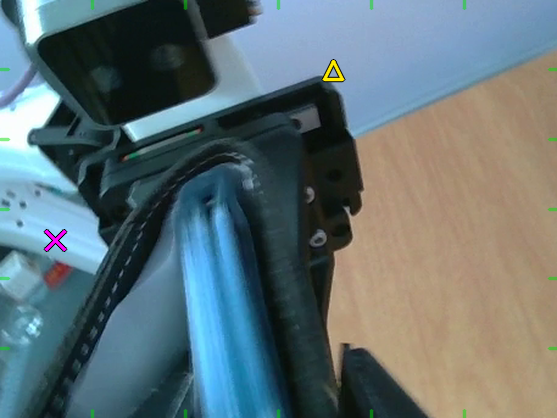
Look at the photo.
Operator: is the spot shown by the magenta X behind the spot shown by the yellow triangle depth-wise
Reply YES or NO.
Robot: NO
